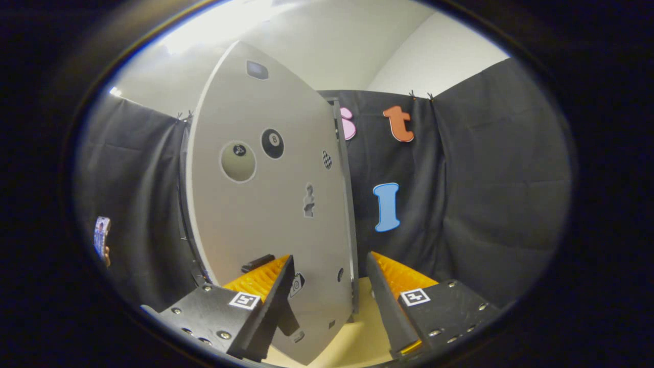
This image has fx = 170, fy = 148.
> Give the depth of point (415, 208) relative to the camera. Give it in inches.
39.1
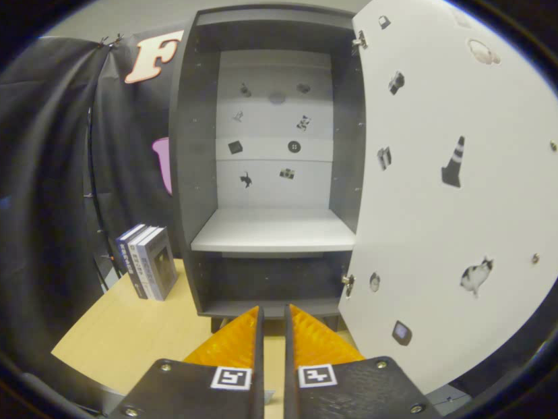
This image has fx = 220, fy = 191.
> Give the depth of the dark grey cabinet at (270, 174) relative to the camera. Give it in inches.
26.0
